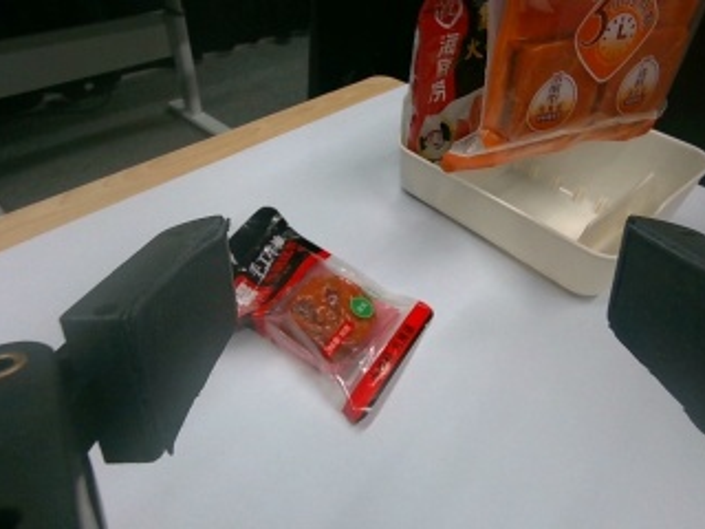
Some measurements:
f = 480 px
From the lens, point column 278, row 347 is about 32.3cm away.
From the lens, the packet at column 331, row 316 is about 31.4cm away.
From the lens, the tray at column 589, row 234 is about 36.2cm away.
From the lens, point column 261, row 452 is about 27.0cm away.
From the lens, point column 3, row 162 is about 167.4cm away.
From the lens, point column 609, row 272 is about 33.1cm away.
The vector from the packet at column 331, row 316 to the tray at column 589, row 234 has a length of 21.3cm.
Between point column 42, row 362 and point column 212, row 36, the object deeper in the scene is point column 212, row 36.
